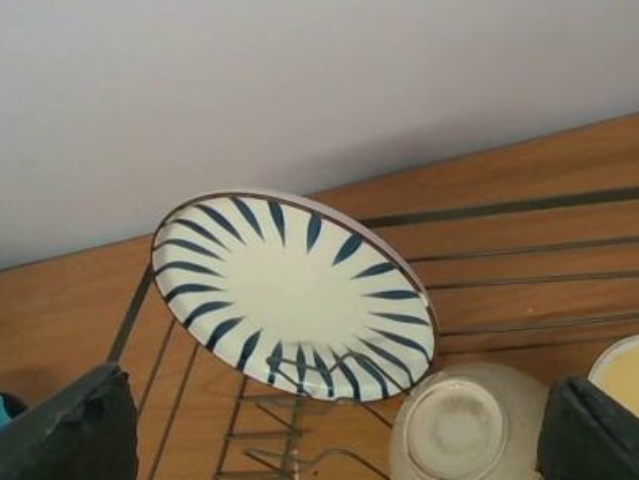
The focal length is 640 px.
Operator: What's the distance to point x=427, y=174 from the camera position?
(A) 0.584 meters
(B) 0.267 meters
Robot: A
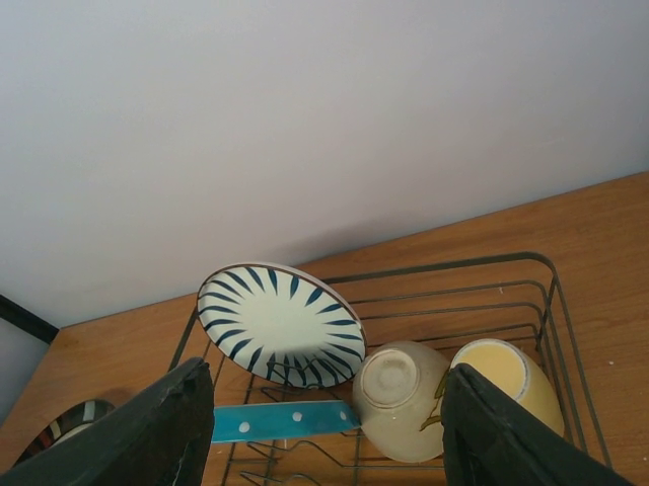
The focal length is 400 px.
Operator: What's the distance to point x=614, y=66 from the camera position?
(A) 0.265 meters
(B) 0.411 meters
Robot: B
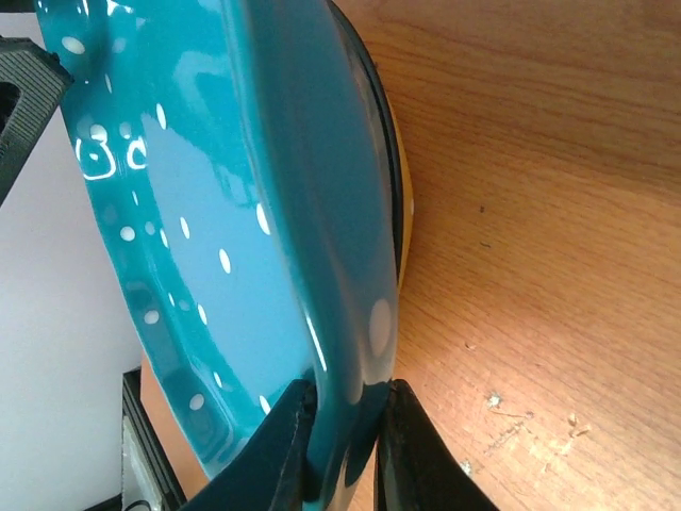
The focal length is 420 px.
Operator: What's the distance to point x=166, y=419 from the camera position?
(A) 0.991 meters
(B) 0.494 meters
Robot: B
